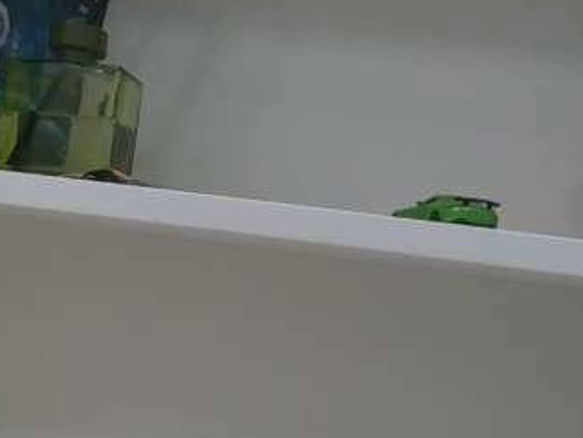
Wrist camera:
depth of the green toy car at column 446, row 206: 44.0 centimeters.
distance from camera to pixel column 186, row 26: 63.0 centimeters.
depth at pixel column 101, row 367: 60.6 centimeters.
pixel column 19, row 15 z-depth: 51.4 centimeters.
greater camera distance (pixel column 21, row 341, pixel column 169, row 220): Pixel column 21, row 341.
